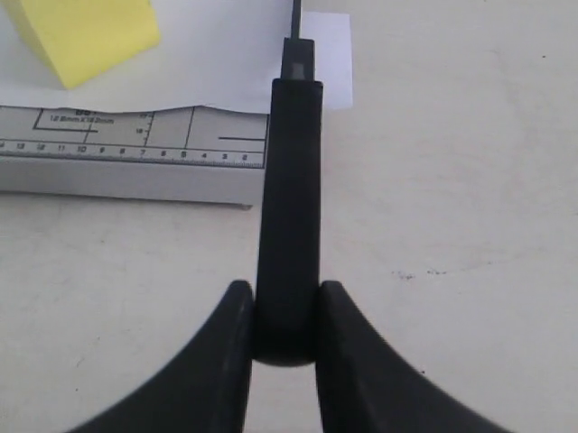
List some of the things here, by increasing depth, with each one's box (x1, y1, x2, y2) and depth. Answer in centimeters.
- yellow sticky note pad: [0, 0, 160, 88]; 22.8 cm
- white paper sheet: [0, 0, 352, 113]; 25.8 cm

